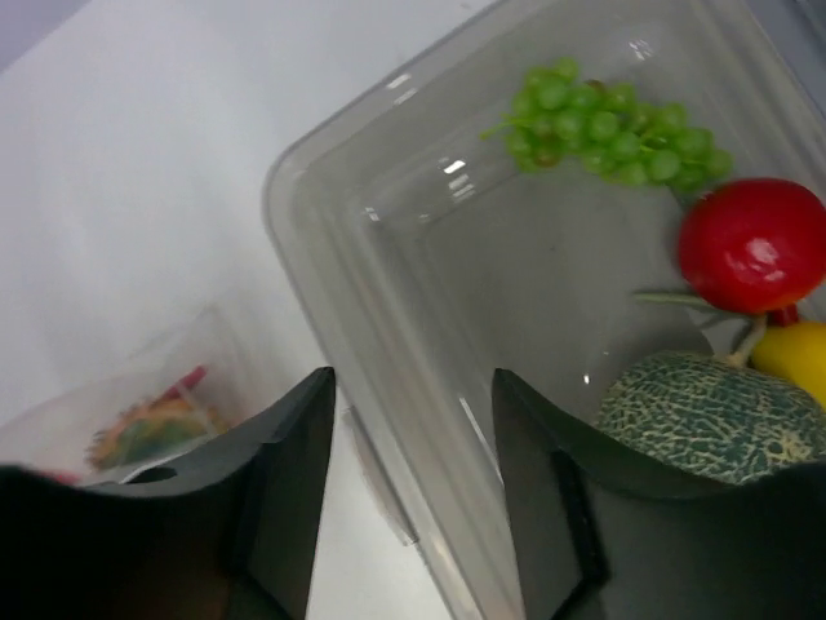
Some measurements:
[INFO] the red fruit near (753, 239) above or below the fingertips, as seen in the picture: Above
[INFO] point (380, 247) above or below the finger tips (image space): Above
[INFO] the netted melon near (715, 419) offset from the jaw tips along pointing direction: 3 centimeters
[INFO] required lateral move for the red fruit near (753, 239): Right
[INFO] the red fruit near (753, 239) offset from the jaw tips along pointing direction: 12 centimeters
